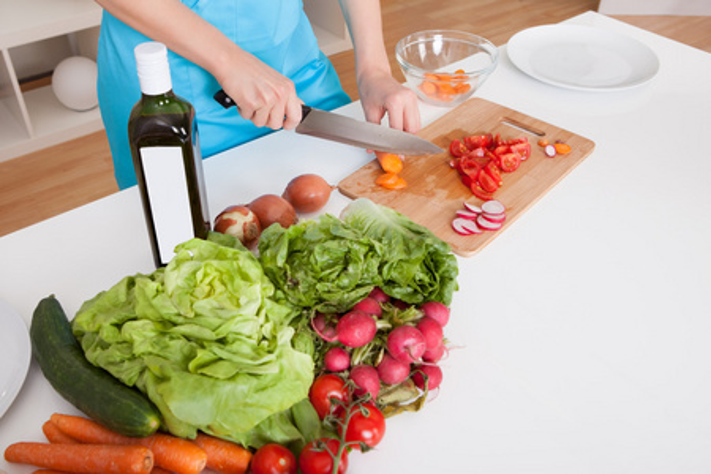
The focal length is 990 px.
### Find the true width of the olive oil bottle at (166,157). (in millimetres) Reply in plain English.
The estimated width of the olive oil bottle at (166,157) is 74 mm.

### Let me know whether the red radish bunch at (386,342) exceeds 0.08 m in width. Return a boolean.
true

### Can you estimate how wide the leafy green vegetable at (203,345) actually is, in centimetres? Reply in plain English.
In reality, the leafy green vegetable at (203,345) is 22.3 cm wide.

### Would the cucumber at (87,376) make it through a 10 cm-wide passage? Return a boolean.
true

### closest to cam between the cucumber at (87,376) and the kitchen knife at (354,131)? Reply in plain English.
In the comparison between the cucumber at (87,376) and the kitchen knife at (354,131), the closer to the camera is the cucumber.

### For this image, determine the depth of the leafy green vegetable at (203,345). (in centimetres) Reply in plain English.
The leafy green vegetable at (203,345) is at a depth of 99.7 cm.

